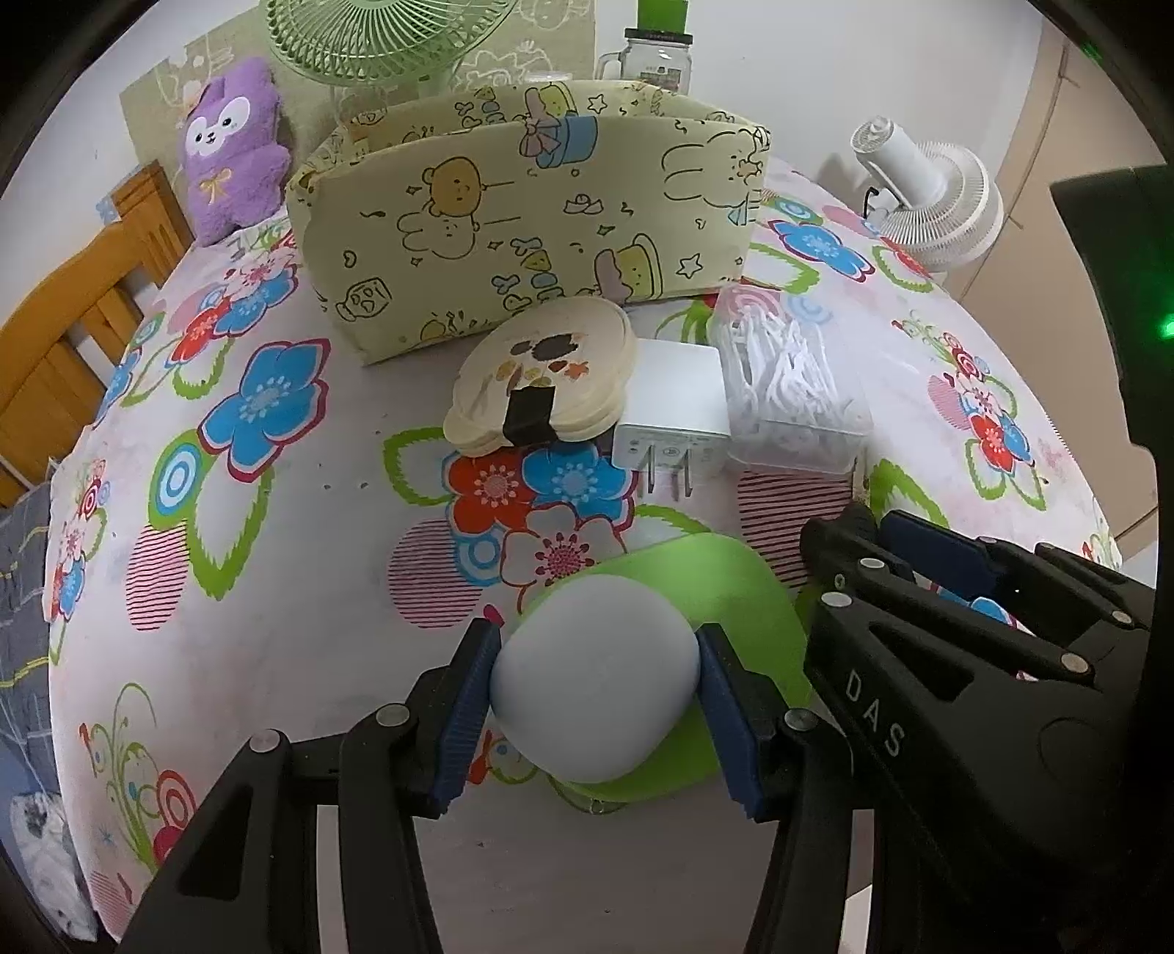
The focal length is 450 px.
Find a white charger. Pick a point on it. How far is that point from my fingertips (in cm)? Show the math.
Where the fingertips would meet: at (591, 630), depth ≈ 13.1 cm
White charger: at (676, 412), depth ≈ 14.6 cm
Ahead = object depth − fingertip depth = 14.6 − 13.1 = 1.5 cm
Right of the fingertips ≈ 2.8 cm
Down from the fingertips ≈ -6.8 cm
Straight-line distance = √(ahead² + right² + down²) = √(1.5² + 2.8² + (-6.8)²) = 7.5 cm
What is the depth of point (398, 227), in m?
0.13
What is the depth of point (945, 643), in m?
0.06
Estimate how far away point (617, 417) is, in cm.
14.3
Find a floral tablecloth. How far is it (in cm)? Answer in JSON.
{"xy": [294, 588], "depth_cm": 13.9}
